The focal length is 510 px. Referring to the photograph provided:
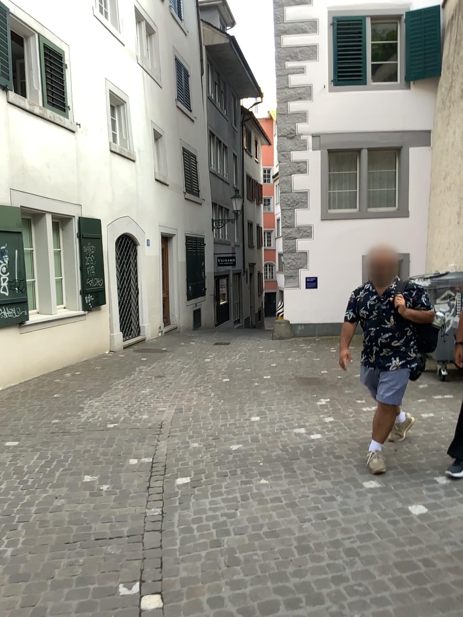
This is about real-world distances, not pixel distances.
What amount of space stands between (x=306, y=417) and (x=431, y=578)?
264 cm

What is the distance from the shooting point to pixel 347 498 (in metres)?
3.23

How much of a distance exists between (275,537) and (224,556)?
319 mm

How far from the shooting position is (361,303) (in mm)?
3852

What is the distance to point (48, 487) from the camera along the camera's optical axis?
3.75 meters

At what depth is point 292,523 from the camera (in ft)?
9.78

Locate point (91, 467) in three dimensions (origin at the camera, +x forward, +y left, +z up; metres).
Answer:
(4.12, 1.12, -1.33)

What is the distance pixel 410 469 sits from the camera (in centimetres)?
360

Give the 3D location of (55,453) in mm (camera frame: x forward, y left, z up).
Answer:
(4473, 1526, -1320)

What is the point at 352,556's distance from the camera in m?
2.58

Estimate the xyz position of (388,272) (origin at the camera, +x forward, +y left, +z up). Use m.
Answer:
(3.70, -1.14, 0.21)

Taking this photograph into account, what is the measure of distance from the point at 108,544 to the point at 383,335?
7.51 feet

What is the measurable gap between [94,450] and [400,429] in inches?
104

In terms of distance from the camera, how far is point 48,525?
10.3ft

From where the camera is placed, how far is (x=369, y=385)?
12.4ft

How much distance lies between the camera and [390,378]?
12.3 ft

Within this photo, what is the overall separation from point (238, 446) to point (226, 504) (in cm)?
110
